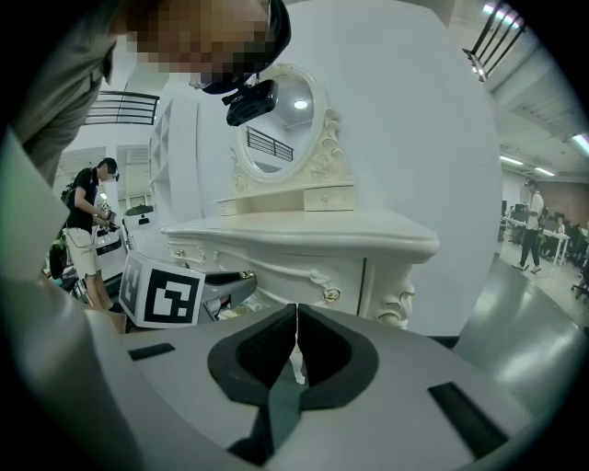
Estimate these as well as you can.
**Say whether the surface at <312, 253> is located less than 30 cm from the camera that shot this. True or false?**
True.

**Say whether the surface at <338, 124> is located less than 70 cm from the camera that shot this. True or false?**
True.

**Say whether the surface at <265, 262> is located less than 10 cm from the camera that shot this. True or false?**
False.

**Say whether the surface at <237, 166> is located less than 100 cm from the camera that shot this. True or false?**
True.

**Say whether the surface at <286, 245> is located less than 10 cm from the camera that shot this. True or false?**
False.

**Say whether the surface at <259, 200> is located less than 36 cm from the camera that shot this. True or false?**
False.

